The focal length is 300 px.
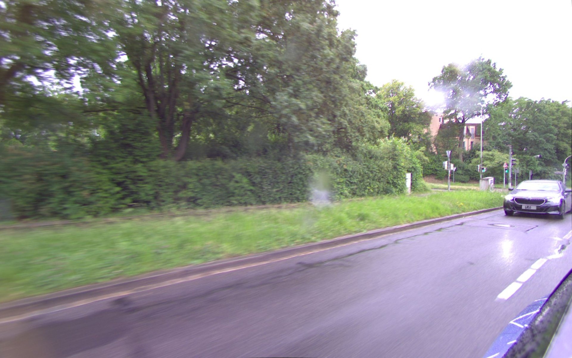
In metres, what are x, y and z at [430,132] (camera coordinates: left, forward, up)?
(-27.44, 54.74, 7.57)

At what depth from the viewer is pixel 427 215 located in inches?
395

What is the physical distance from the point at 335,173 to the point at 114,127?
9.69m

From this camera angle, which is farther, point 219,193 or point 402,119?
point 402,119

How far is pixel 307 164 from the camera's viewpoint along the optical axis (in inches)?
509

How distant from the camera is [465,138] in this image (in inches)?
2228

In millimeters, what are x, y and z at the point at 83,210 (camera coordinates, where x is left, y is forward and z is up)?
(4978, 7416, -840)

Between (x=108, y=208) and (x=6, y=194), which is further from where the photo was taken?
(x=108, y=208)

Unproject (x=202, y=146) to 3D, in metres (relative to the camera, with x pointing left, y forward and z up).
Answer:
(3.67, 13.60, 1.28)

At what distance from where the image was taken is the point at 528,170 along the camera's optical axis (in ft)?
177

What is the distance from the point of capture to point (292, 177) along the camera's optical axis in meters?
12.5

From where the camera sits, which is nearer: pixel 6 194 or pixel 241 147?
pixel 6 194

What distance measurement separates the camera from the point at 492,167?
44075mm

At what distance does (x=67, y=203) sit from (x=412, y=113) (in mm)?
56531

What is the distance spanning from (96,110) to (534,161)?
6828 centimetres

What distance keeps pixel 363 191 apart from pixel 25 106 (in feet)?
49.5

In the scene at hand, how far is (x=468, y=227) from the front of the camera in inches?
349

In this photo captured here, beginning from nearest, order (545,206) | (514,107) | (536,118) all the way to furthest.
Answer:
(545,206)
(536,118)
(514,107)

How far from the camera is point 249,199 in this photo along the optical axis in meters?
10.6

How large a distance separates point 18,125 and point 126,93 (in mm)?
4333

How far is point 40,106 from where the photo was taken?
838cm

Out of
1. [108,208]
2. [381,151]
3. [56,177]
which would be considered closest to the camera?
[56,177]

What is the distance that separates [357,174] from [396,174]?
447cm
